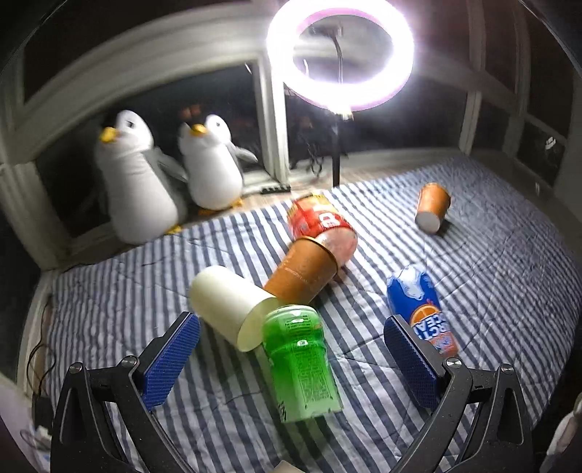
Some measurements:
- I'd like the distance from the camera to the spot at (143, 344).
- approximately 25.3 cm
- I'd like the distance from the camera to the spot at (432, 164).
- approximately 55.3 cm
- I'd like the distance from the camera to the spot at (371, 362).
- approximately 23.4 cm
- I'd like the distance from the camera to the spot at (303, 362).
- approximately 19.0 cm
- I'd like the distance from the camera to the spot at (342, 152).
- approximately 63.3 cm
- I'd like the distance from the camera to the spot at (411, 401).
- approximately 18.8 cm
